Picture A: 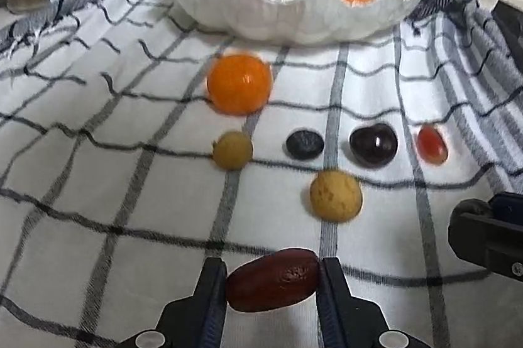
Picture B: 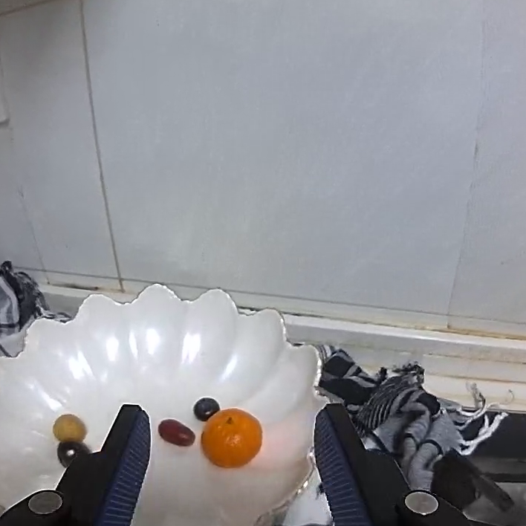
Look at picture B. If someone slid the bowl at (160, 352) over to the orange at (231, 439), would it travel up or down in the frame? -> down
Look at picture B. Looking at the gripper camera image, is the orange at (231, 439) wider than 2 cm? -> Yep
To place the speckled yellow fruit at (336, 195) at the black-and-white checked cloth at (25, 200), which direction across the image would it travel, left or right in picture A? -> left
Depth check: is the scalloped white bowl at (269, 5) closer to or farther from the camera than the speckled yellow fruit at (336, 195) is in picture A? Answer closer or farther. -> farther
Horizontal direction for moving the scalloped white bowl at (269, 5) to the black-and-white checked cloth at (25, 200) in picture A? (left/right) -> left
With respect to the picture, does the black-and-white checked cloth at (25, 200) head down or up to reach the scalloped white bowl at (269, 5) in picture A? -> up
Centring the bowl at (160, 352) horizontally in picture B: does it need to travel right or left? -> right
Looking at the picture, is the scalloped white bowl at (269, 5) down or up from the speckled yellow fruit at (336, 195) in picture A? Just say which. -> up
